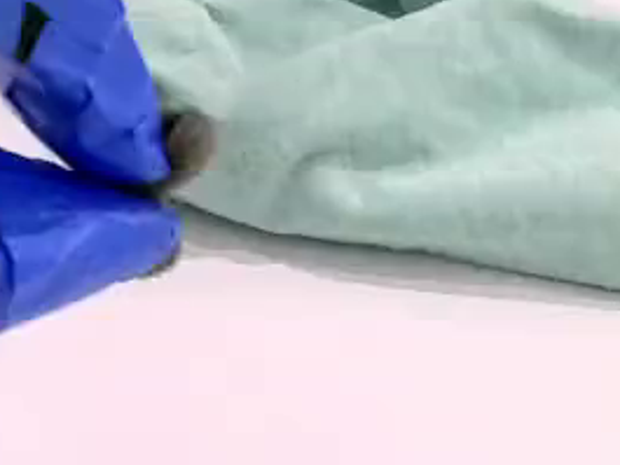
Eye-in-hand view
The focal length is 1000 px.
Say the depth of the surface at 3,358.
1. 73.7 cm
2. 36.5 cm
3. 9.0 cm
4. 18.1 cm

4

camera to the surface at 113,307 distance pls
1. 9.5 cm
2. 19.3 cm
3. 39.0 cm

2

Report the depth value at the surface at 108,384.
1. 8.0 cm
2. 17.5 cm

2

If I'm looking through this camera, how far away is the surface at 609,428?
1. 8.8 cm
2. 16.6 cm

2

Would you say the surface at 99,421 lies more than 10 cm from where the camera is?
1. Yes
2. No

1

